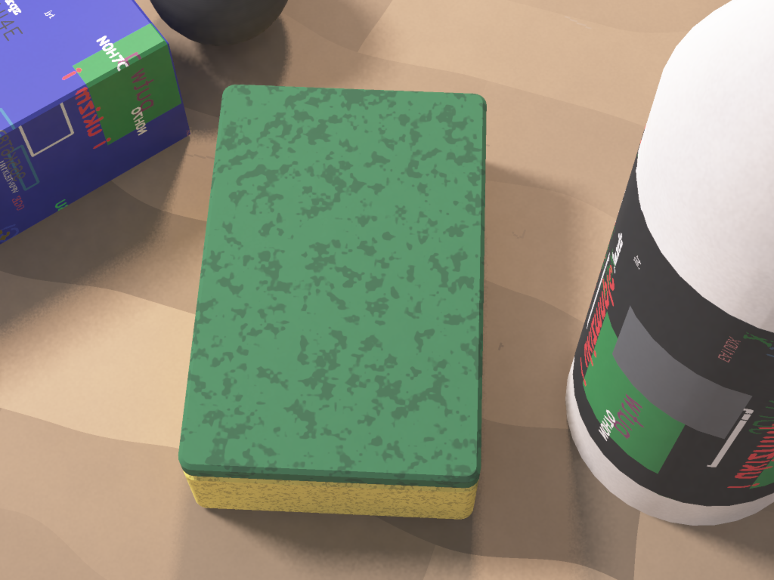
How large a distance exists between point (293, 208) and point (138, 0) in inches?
4.00

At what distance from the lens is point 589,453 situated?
307mm

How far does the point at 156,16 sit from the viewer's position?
37.2cm

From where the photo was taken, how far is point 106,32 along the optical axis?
31.9cm

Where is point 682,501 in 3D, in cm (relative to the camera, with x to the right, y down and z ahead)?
(6.5, 4.7, 29.3)

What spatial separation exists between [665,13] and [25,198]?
181 millimetres

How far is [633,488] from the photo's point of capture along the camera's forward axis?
0.300 meters

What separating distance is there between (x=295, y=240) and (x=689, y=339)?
10.7cm

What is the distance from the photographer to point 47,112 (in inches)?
12.21

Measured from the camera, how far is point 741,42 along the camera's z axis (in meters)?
0.197

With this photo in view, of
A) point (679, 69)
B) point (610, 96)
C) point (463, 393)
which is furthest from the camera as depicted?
point (610, 96)

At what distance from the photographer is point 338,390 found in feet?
0.951

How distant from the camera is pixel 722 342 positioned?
22.6 centimetres

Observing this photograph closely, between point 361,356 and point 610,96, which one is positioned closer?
point 361,356

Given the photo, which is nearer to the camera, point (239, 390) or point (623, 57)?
point (239, 390)

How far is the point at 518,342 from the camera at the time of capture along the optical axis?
0.327m

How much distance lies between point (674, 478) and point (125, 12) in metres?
0.168

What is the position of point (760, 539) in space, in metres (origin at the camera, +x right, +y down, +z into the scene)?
(0.085, 0.057, 0.305)

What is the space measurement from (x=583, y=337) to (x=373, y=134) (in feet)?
0.237

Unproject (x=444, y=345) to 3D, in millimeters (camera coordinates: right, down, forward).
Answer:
(13, 12, 295)

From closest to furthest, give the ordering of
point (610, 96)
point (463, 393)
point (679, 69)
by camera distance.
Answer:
point (679, 69) → point (463, 393) → point (610, 96)
